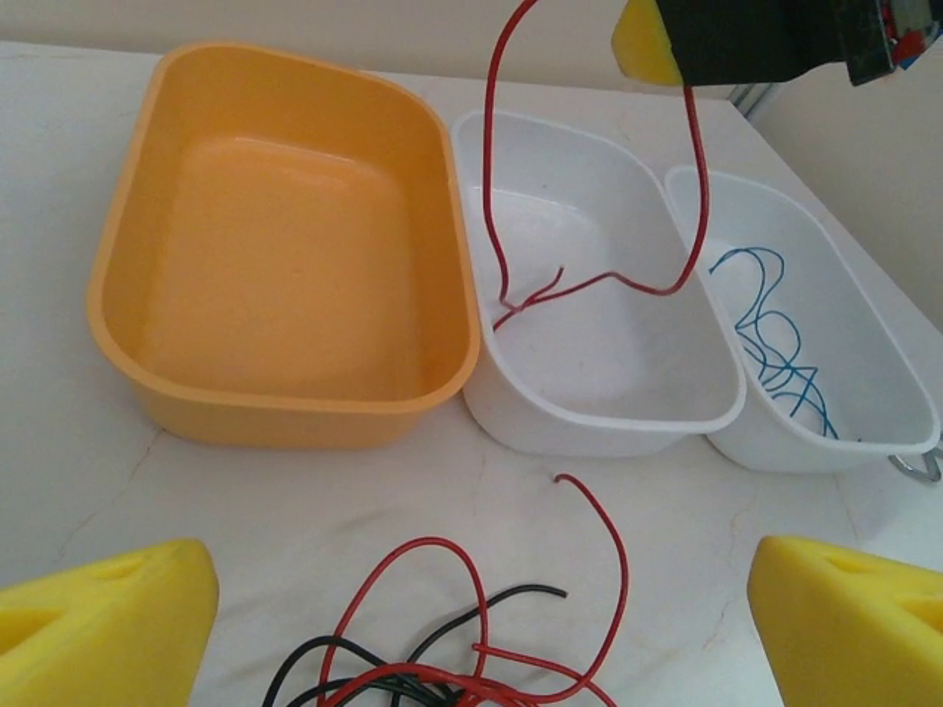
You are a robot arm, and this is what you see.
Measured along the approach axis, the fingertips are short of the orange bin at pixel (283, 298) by 235 mm.
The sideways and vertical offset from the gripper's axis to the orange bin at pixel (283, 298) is 109 mm to the left and 41 mm down.
